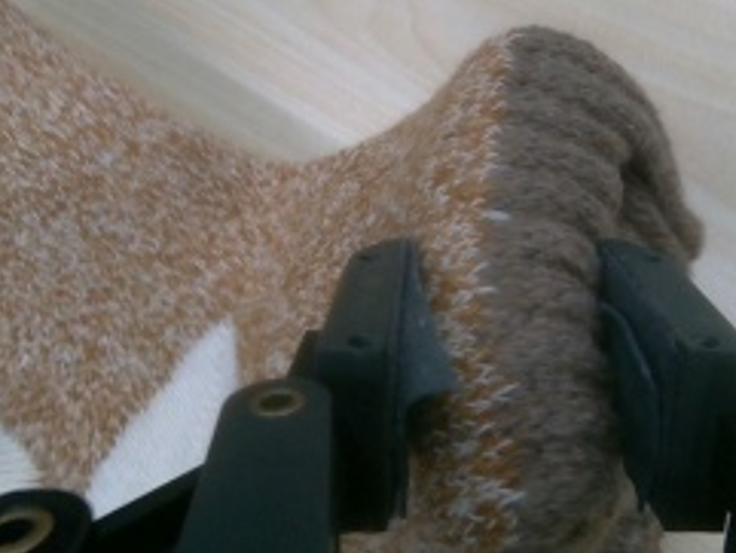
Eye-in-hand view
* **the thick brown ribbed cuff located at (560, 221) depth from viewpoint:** 9.5 centimeters
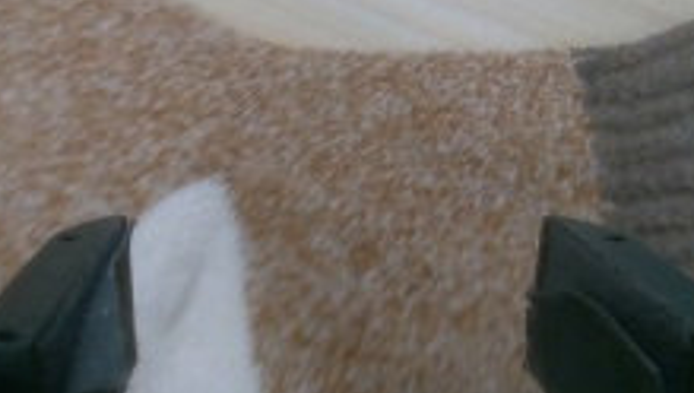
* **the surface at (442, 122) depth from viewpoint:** 17.9 centimeters
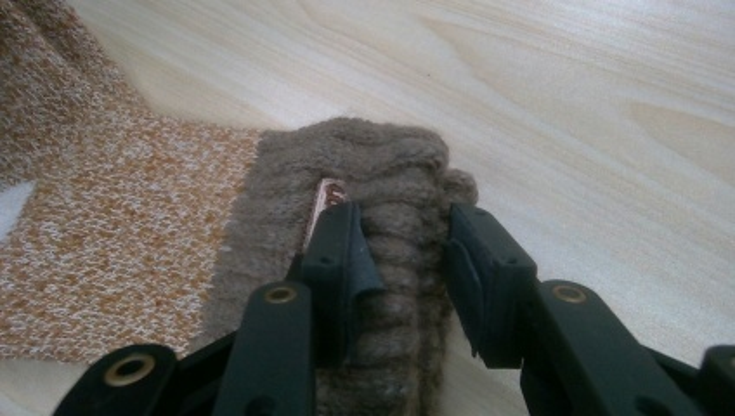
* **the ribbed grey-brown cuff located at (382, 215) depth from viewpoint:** 9.2 centimeters
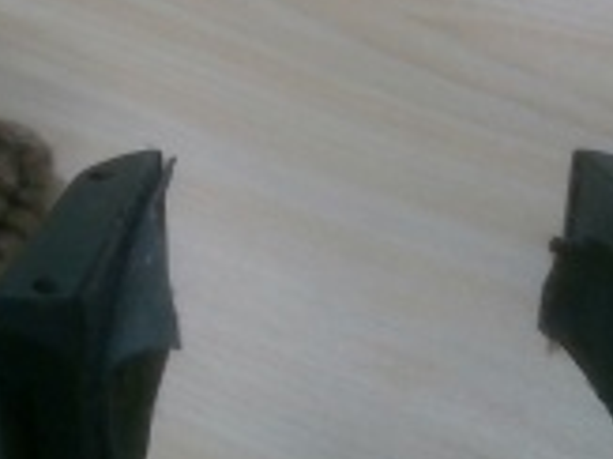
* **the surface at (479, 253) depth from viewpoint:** 17.4 centimeters
